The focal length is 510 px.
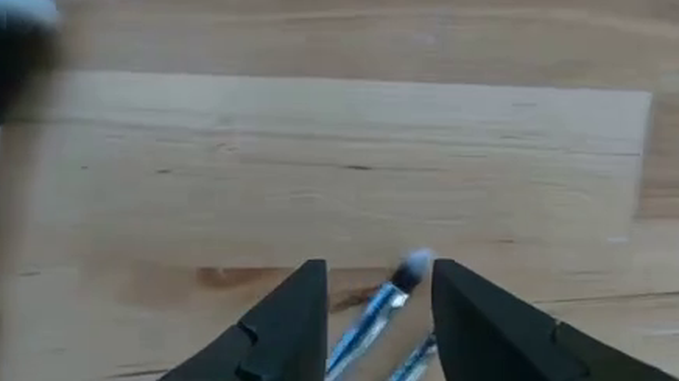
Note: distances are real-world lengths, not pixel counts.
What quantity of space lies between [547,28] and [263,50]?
0.06m

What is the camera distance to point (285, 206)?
0.12m

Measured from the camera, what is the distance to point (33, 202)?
0.11 m

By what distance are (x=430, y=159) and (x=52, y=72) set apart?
8.4 centimetres

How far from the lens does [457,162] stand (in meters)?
0.12

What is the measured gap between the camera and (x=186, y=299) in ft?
0.39

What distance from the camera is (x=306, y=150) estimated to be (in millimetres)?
114

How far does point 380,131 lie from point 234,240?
4.2cm

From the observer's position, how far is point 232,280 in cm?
11.8

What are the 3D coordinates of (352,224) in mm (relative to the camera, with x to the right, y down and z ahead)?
(3, 8, 118)

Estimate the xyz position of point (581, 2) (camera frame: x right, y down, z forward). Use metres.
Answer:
(0.055, -0.043, 0.113)

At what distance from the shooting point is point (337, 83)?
112 mm

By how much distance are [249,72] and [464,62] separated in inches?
1.89

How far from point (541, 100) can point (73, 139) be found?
4.13 inches

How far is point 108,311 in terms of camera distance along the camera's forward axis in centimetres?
11.7

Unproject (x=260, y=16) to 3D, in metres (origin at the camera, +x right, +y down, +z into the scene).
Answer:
(-0.017, -0.037, 0.107)

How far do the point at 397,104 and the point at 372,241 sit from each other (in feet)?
0.11

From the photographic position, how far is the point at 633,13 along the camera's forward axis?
11.5cm
